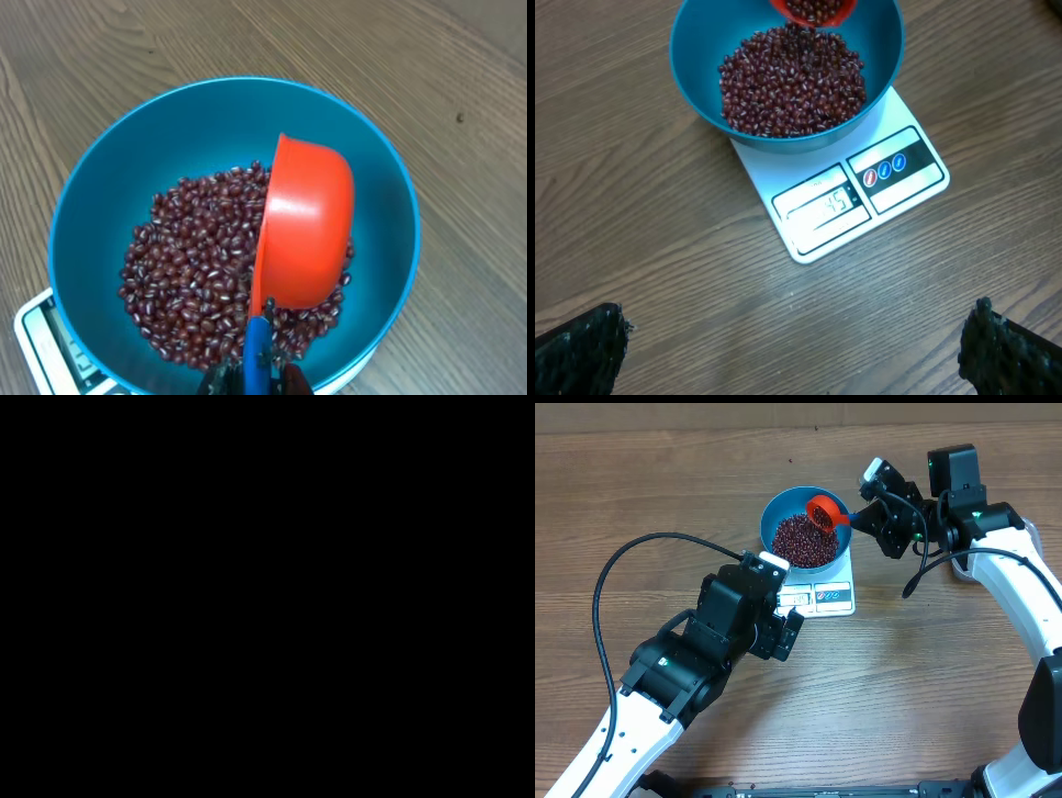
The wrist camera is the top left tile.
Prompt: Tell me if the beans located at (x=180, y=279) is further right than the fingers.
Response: no

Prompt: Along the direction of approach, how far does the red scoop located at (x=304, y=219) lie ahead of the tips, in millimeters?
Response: 47 mm

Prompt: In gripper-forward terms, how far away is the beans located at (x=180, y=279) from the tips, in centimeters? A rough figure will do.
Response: 12 cm

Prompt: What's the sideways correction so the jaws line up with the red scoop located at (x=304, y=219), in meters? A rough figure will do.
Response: 0.01 m right

